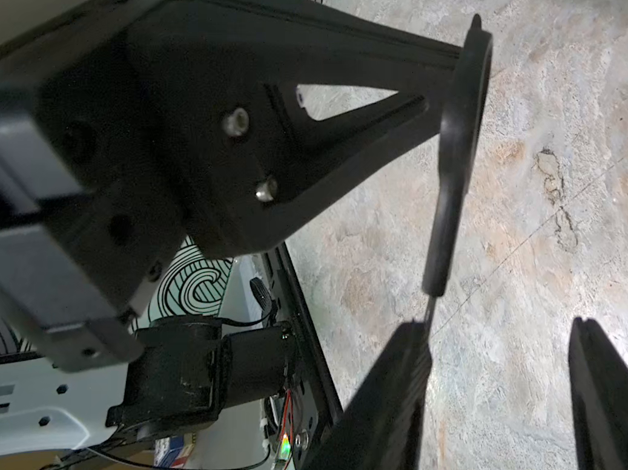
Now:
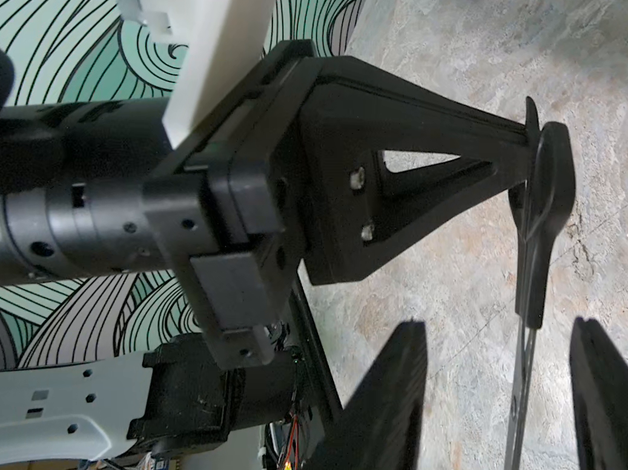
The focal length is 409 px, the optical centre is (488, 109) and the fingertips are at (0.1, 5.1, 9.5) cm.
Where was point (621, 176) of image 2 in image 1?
[606, 133]
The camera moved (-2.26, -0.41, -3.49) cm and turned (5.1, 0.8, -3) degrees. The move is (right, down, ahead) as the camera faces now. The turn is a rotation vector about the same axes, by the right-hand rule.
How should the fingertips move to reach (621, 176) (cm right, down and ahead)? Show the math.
Same point in image 1: (606, 133)
Lens distortion: small
Without the rotation = (606, 133) rotated by (-5.1, -0.8, 3) degrees = (599, 176)
Shift in x = 599 − 621 = -22 px
Pixels from centre = 599 − 488 = 111 px
Depth = (focal length × move right − pixels from centre × move ahead) / shift = (409 × (-2.26) − 111 × (-3.49)) / (-22) = (-924.34 − (-387.39)) / (-22) = -536.95 / (-22) = 24.4 cm
Right of the camera ≈ 7.9 cm
Down from the camera ≈ 3.8 cm
Offset = (right, down, depth) − fingertips = (7.9, 3.8, 24.4) − (0.1, 5.1, 9.5) = (7.8, -1.3, 14.9) cm
Would closing now pinch that exact spot? no
